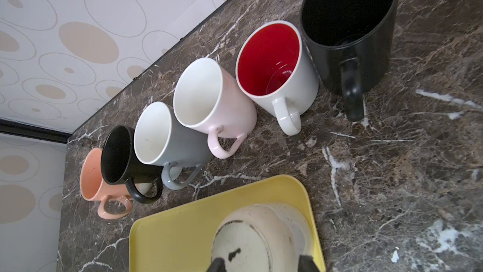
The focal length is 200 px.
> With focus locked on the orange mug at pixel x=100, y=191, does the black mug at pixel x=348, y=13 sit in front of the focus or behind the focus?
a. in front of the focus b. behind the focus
a
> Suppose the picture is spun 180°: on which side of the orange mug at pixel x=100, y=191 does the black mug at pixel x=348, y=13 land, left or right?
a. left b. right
a
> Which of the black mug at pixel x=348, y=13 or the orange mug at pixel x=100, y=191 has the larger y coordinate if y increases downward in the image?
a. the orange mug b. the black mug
a
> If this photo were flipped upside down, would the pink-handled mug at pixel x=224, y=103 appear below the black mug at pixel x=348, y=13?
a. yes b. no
b
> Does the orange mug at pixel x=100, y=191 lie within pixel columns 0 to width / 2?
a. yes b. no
a
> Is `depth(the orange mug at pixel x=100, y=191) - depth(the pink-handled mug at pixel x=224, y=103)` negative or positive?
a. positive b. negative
a
